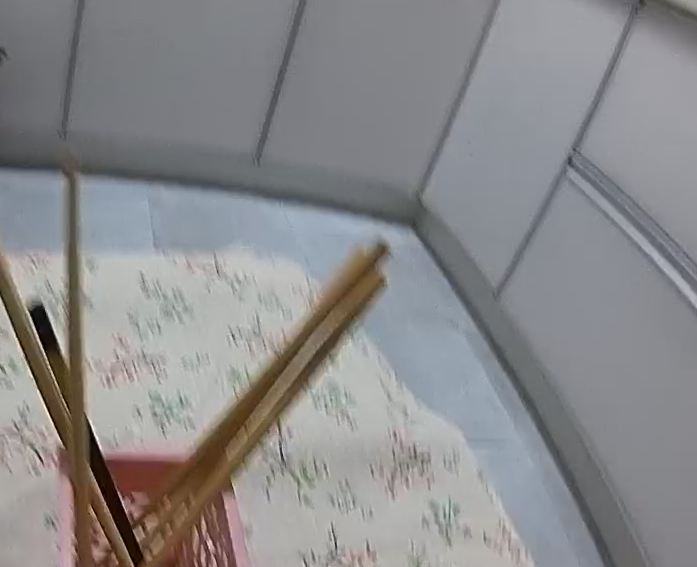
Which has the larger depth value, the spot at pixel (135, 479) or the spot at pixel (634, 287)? spot at pixel (634, 287)
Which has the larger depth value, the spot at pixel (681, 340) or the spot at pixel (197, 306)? spot at pixel (681, 340)
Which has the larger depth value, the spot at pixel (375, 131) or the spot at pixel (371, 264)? spot at pixel (375, 131)
